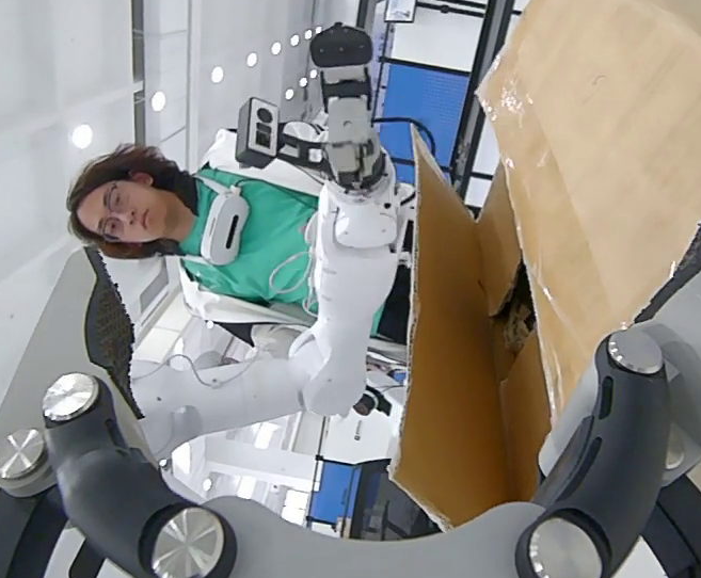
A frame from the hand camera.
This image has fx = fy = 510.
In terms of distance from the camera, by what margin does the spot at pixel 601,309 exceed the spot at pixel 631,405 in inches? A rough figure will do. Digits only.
3
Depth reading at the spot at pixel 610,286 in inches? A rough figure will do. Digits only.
6
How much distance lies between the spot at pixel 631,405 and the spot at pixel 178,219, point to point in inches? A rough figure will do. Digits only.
44
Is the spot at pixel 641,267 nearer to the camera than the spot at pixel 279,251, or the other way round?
spot at pixel 641,267
